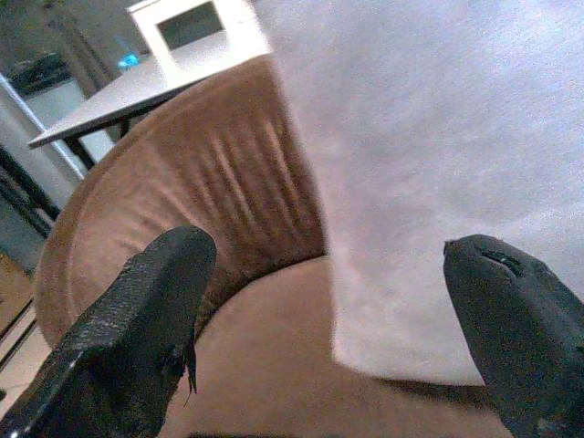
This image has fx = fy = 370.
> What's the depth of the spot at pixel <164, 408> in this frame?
Maybe 71 mm.
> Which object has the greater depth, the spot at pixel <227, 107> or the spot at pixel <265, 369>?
The spot at pixel <227, 107> is further.
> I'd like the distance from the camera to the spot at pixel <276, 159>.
Estimated at 680 mm.
